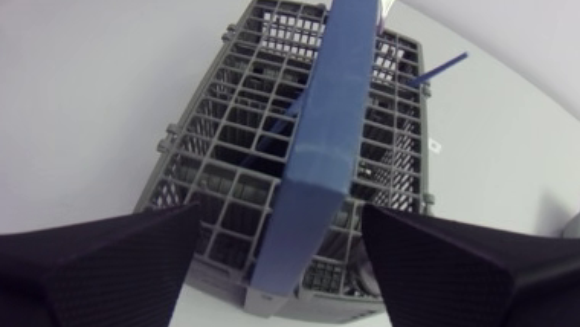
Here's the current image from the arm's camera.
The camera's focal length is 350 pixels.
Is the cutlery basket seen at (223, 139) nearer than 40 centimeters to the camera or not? yes
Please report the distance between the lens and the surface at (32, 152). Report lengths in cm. That's 28.7 centimeters.
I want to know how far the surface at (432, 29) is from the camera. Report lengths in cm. It's about 49.3 centimeters away.
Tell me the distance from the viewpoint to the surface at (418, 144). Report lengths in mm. Its depth is about 209 millimeters.
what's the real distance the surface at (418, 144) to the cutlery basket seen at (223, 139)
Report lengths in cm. My estimate is 12.2 centimeters.
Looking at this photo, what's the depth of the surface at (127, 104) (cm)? I'd estimate 33.7 centimeters.
